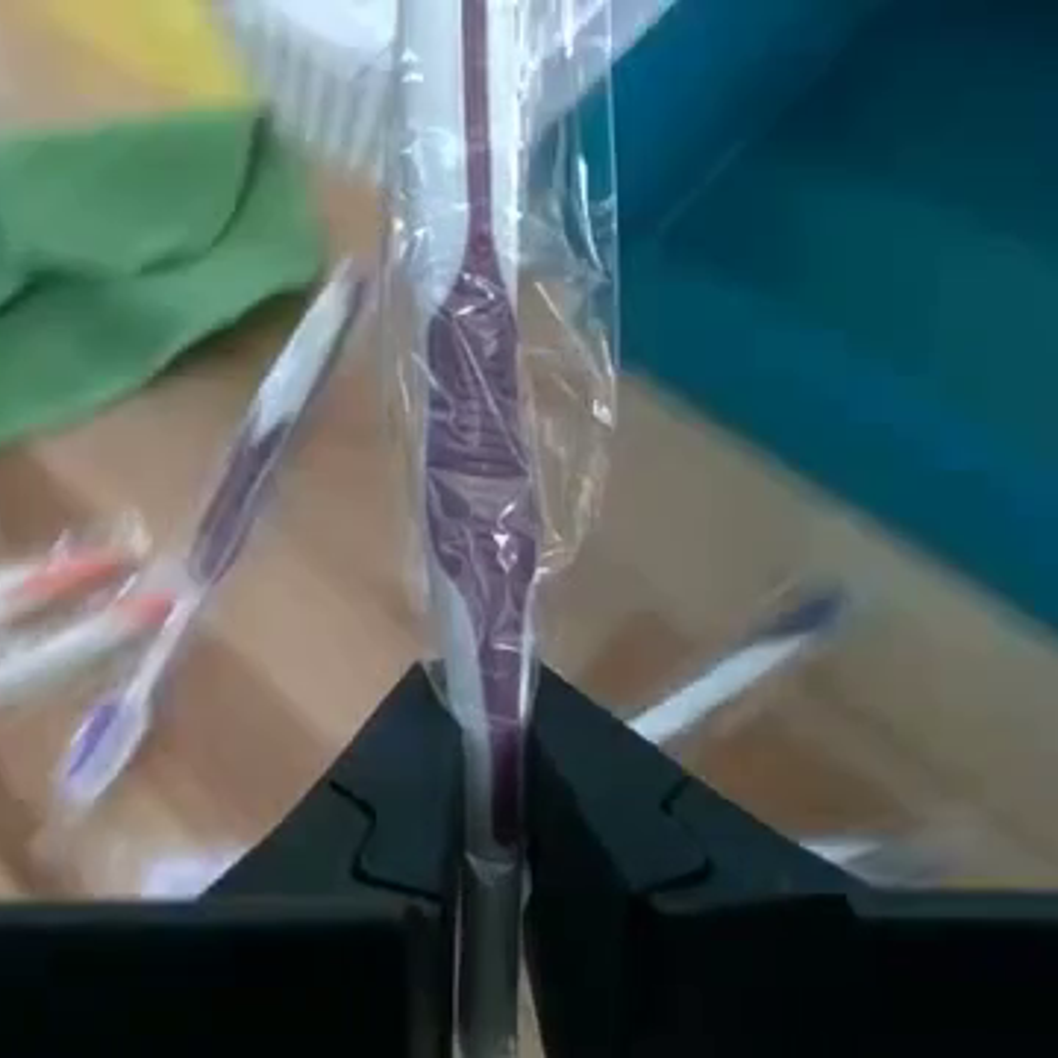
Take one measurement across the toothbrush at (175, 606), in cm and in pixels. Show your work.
True span ≈ 18.4 cm
Edges: (71, 806), (354, 267)
Span in the image = √((354 − 71)² + (806 − 267)²) = 609 px
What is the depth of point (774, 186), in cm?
28.8
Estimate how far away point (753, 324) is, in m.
0.27
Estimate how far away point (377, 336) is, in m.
0.30
